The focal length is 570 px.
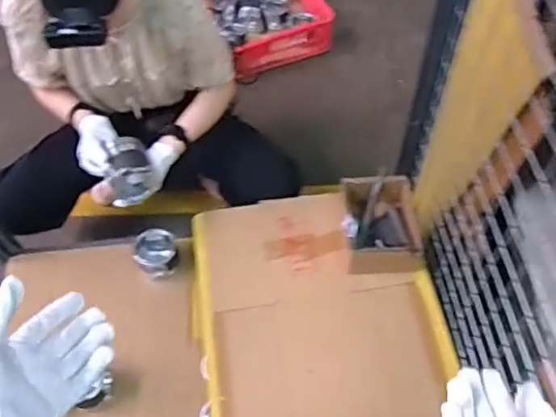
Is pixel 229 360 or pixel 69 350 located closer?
pixel 69 350

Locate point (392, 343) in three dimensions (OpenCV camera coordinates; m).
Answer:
(0.220, 0.259, 1.094)

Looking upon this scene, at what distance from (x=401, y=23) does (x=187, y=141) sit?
1.26m

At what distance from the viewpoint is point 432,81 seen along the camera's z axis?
1.07 m

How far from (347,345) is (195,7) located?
0.74m

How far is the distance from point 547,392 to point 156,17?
974 millimetres

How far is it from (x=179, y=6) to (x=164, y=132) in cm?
27.4

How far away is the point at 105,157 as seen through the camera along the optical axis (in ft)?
3.91

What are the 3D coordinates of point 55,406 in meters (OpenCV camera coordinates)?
(-0.203, 0.180, 0.517)

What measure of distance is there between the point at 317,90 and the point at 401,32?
0.42 m

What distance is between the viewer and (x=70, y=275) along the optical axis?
4.221 feet

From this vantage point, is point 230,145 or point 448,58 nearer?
point 448,58

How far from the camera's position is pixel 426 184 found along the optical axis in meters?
1.23

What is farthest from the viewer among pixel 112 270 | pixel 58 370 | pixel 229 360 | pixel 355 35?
pixel 355 35

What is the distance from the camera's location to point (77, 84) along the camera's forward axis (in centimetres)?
131.2

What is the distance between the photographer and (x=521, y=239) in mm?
837

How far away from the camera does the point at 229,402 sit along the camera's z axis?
109.4 centimetres

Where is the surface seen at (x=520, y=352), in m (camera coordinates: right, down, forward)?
(0.368, 0.218, 0.859)

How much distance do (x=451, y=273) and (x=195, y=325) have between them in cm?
56.9

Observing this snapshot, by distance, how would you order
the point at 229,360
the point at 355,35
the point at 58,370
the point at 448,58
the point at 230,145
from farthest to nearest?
the point at 355,35 → the point at 230,145 → the point at 229,360 → the point at 448,58 → the point at 58,370

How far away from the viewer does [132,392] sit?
123.1 cm

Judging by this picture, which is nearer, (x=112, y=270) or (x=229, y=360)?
(x=229, y=360)

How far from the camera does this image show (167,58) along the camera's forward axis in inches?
48.29
